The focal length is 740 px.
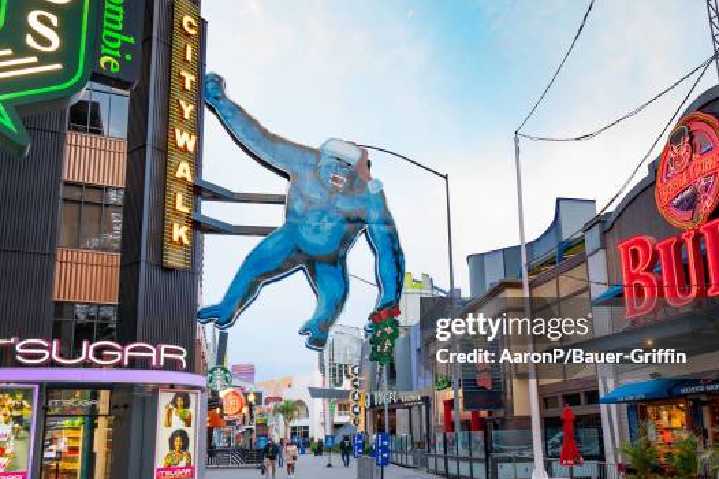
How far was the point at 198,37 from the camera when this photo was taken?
29794mm

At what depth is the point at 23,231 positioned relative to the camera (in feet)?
82.7

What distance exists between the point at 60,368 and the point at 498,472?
1529 centimetres

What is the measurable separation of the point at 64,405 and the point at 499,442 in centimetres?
2081

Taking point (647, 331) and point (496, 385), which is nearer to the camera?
point (647, 331)

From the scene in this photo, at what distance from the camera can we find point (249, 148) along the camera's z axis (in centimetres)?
2686

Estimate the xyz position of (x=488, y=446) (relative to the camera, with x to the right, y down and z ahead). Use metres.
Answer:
(4.60, 7.38, 26.47)

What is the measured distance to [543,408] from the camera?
38200mm

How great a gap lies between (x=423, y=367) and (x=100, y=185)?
40126 millimetres

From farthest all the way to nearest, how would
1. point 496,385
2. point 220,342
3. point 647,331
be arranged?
point 220,342 → point 496,385 → point 647,331

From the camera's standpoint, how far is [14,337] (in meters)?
24.0

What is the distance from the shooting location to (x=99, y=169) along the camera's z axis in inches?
1078

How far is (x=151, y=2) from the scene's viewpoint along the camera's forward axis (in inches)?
1130

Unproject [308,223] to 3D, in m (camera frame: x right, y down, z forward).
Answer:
(-1.81, -0.55, 26.10)

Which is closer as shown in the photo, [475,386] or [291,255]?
[291,255]

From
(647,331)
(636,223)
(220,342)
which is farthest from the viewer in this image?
(220,342)

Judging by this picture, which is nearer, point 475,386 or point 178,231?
point 178,231

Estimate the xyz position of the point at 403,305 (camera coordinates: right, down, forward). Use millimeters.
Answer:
(4420, 6614, 73996)

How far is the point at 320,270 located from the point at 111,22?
11112mm

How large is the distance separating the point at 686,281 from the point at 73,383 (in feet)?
64.8

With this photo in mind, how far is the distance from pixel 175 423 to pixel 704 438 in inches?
680

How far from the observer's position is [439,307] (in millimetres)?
57601

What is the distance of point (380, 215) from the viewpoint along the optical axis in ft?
90.7
